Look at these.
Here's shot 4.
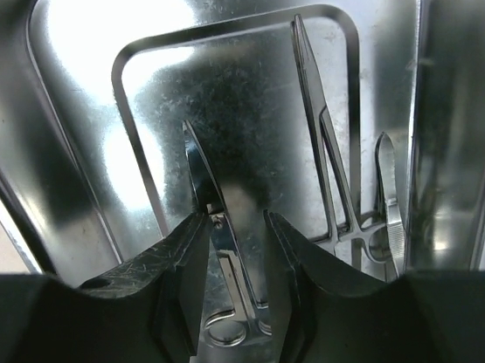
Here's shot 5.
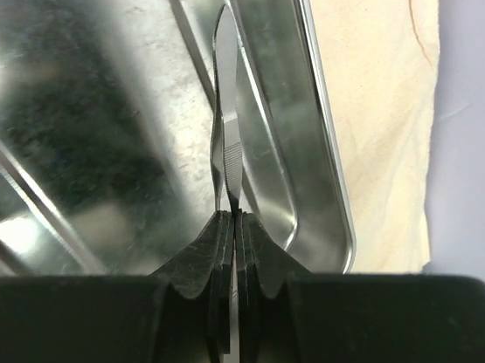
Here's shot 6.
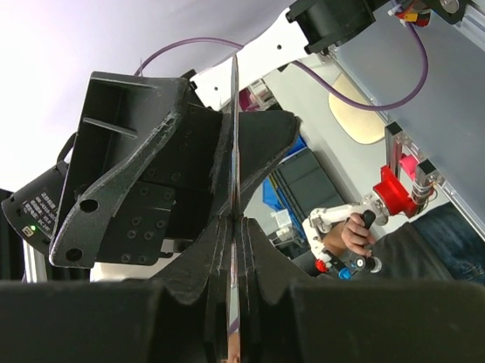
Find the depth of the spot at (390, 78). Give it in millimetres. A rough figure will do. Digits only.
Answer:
692
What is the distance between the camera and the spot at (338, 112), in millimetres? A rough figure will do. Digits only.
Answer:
1442
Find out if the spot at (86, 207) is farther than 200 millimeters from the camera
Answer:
nope
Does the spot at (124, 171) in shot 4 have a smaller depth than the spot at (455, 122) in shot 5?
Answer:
yep
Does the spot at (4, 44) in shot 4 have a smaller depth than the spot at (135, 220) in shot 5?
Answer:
yep
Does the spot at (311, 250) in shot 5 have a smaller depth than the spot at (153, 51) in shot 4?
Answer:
nope
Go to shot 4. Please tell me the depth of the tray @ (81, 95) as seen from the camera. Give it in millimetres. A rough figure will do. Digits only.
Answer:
126
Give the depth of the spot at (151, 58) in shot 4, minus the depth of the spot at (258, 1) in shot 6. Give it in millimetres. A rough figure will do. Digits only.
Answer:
-575
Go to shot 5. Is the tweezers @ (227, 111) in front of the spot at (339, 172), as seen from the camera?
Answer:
yep
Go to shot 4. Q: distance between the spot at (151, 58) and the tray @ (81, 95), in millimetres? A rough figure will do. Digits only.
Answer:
30
